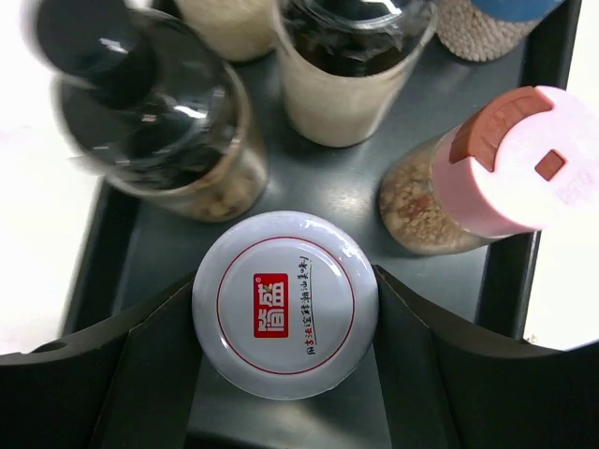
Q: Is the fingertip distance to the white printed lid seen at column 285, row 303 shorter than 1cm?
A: No.
